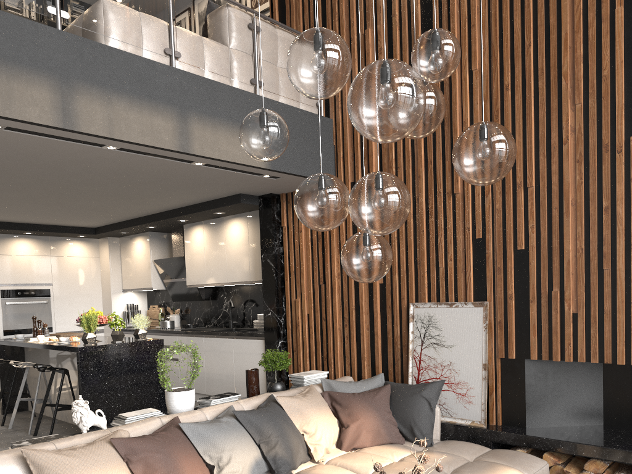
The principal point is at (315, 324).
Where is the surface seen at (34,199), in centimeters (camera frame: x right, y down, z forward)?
(-291, -130, 559)

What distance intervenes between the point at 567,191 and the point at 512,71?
1.03 metres

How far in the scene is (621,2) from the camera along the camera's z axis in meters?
3.55

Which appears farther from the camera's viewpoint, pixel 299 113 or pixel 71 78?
pixel 299 113

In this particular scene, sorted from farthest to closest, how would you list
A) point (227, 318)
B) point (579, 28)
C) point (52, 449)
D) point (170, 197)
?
1. point (227, 318)
2. point (170, 197)
3. point (579, 28)
4. point (52, 449)

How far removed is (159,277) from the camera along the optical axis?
7.88m

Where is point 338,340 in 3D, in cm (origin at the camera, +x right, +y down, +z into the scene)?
(22, 16, 539)

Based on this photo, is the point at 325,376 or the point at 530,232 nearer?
the point at 530,232

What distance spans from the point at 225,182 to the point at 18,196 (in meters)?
2.15

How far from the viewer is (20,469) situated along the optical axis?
108 inches

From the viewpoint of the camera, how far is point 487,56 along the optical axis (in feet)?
13.7

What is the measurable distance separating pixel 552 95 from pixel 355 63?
1.91 meters

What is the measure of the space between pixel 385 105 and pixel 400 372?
3.59 meters

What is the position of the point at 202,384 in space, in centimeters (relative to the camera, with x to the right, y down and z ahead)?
(-143, 75, 680)

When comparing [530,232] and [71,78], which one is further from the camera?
[530,232]

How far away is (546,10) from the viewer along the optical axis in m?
3.88

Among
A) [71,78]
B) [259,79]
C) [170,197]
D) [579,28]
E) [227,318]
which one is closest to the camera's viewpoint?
[71,78]

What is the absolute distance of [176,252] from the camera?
764cm

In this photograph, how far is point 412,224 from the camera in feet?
15.5

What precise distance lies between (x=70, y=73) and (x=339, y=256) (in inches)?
109

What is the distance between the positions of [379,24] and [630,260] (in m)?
2.96

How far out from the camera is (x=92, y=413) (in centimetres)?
341

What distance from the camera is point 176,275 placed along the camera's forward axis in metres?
7.57
